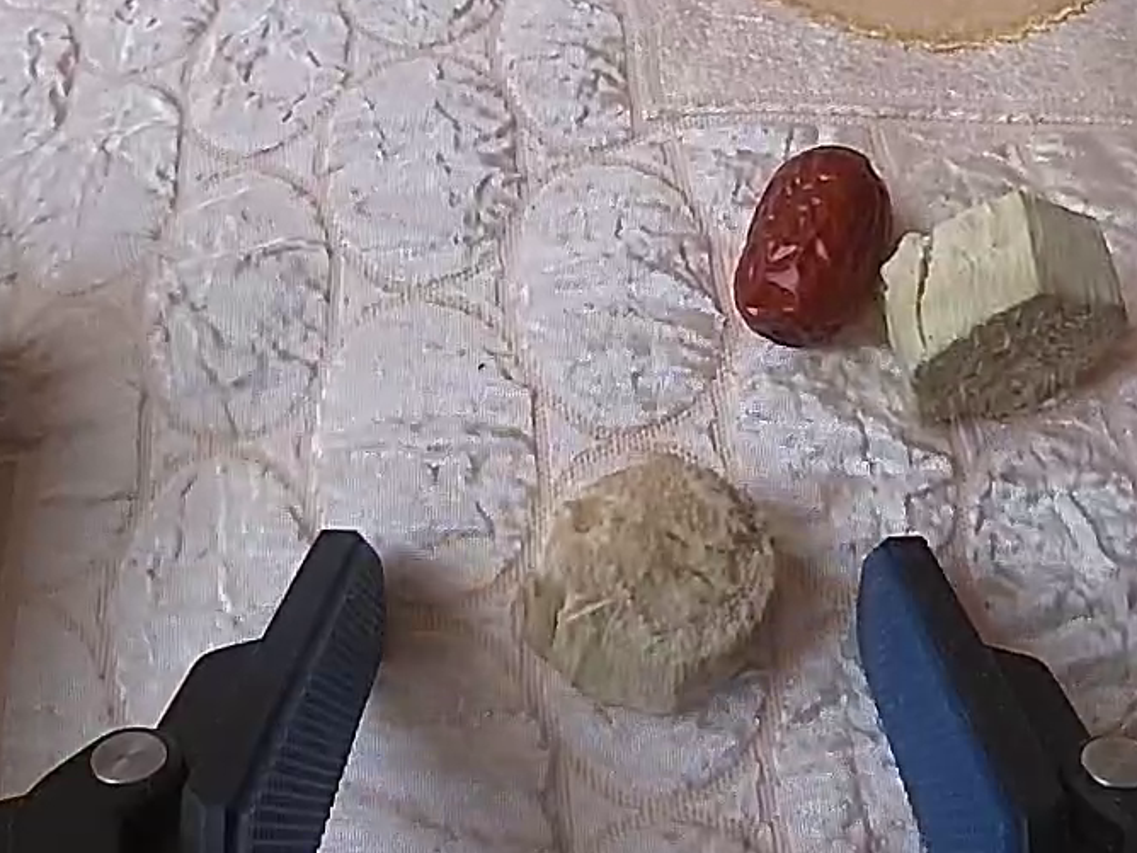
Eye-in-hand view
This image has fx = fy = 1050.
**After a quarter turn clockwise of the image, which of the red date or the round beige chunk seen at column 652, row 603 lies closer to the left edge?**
The round beige chunk.

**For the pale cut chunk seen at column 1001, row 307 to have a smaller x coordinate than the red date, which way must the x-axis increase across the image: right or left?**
Left.

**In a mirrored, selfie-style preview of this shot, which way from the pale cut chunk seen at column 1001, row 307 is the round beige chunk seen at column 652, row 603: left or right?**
Right.

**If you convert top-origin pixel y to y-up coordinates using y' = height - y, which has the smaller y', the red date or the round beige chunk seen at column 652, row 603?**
The round beige chunk.

